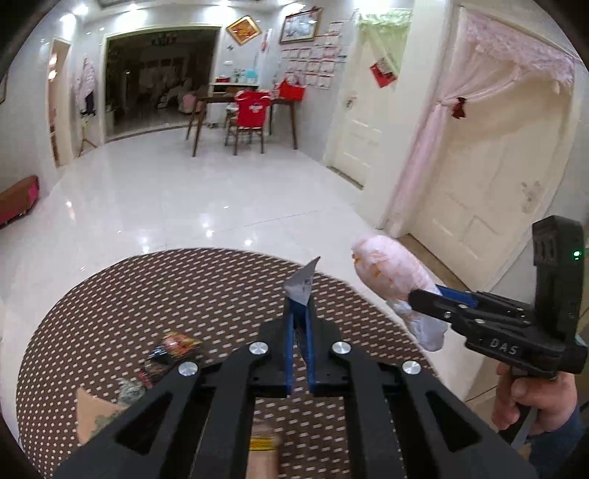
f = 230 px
- Depth reading at the dark red-and-black snack packet at [169, 354]? A rough figure will do.
- About 0.2 m.
- What's the distance from my viewpoint to the wooden dining table at [221, 100]? A rough figure will do.
- Its depth is about 2.2 m.
- Depth of the point at [342, 315] from the viewer? A rough figure will do.
- Its depth is about 0.3 m.
- Tell me the distance between the camera and the point at [147, 133]. A rough figure will do.
- The point at [147, 133] sits about 3.1 m away.
- I'd like to know the distance between the point at [213, 181] and the white-dotted cloth at [206, 295]. A rough figure will do.
- My estimate is 2.0 m.
- Of the point at [160, 95] and the white-dotted cloth at [206, 295], which one is farther from the camera?
- The point at [160, 95] is deeper.
- depth of the point at [263, 234]
A rough figure will do.
- I'd say 1.5 m.
